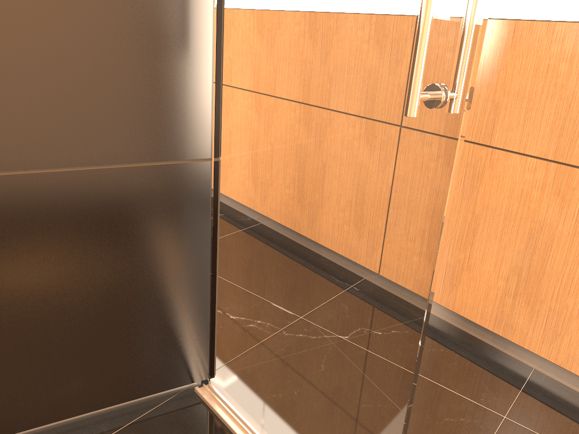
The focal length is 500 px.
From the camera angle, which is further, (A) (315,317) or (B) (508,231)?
(B) (508,231)

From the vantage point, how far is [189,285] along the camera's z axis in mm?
1765

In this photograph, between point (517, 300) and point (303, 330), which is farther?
point (517, 300)

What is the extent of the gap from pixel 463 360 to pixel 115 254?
5.24 feet

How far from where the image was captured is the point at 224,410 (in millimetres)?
1867

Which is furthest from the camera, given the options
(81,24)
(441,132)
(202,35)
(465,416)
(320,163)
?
(465,416)

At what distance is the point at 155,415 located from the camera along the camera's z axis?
6.00 feet

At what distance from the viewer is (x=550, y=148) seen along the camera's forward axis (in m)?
1.98

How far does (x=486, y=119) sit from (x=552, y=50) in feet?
1.20

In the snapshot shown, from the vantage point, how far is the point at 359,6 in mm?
1065

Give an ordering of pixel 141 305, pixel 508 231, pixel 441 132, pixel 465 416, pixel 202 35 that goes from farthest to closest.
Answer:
pixel 508 231 > pixel 465 416 > pixel 141 305 > pixel 202 35 > pixel 441 132

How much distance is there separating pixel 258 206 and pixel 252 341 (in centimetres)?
47

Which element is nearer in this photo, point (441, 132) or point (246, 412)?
point (441, 132)

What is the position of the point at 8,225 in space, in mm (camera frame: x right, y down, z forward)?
(-790, 23, 1408)

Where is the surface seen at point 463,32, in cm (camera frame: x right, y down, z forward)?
(31, -33, 90)

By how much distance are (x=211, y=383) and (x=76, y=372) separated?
0.50 metres

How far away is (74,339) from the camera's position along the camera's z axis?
1.62 m

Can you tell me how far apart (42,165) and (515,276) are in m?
1.90

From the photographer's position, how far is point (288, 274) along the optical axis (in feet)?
4.68

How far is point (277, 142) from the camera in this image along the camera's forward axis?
136cm

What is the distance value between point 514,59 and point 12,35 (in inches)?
70.5

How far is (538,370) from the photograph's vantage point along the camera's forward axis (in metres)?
2.24

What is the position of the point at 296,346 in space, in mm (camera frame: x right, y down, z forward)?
(19, 378, 1462)
